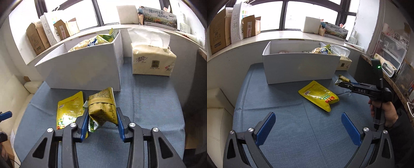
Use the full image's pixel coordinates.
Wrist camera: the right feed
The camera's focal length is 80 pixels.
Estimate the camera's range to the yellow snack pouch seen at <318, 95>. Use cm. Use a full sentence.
The range from the camera to the yellow snack pouch seen at <318, 95> is 25.8 cm.

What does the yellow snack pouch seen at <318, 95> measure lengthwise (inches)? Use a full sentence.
In real life, the yellow snack pouch seen at <318, 95> is about 4.5 in long.

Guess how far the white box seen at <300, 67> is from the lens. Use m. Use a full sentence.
The range from the camera to the white box seen at <300, 67> is 0.270 m.

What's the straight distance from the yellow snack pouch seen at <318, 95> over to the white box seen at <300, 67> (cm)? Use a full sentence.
As the crow flies, the yellow snack pouch seen at <318, 95> to the white box seen at <300, 67> is 11.6 cm.

